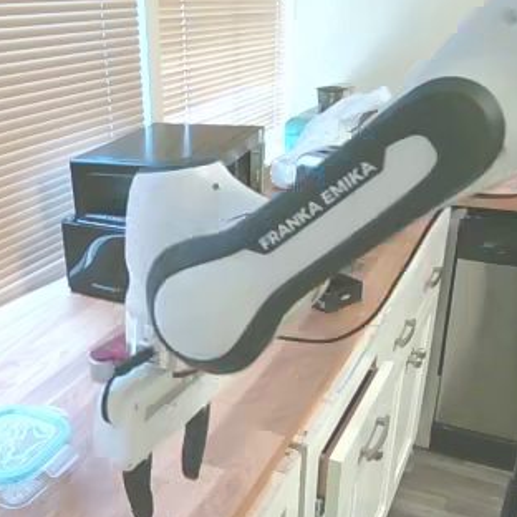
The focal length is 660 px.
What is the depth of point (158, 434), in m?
0.61
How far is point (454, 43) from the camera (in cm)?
37.7
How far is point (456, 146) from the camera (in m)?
0.36
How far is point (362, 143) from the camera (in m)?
0.38
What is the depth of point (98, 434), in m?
0.57
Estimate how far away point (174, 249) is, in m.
0.46
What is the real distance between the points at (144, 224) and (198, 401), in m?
0.20
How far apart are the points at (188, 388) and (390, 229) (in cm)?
29.8
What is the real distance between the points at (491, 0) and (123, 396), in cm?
37.6
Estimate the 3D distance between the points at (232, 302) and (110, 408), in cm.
17.8
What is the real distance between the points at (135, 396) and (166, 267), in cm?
14.7
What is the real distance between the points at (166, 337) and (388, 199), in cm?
17.2
